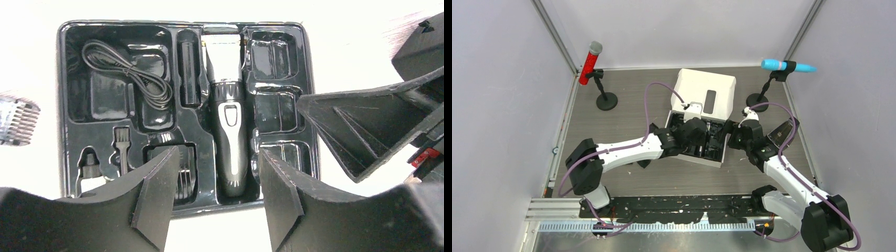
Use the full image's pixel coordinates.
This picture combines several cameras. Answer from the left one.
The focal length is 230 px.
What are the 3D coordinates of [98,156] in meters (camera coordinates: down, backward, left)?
(0.028, -0.211, 0.116)

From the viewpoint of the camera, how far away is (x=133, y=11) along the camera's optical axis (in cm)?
27.6

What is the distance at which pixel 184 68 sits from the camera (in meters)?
0.233

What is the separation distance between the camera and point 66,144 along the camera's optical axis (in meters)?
0.205

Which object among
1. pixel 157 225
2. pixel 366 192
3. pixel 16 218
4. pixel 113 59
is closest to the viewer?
pixel 16 218

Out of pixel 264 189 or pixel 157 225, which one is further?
pixel 264 189

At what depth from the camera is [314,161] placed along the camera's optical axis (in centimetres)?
24.6

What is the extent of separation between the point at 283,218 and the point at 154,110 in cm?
19.9

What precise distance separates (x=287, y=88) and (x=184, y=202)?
0.538 ft

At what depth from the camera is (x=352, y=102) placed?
0.156 m

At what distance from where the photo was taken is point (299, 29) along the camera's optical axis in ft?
0.825

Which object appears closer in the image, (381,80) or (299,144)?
(299,144)

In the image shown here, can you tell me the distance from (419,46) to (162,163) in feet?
1.248

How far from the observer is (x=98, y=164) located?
212 millimetres

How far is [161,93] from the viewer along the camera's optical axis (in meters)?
0.245

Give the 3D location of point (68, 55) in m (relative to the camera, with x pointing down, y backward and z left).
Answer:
(-0.068, -0.214, 0.147)

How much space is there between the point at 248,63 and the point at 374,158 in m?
0.154
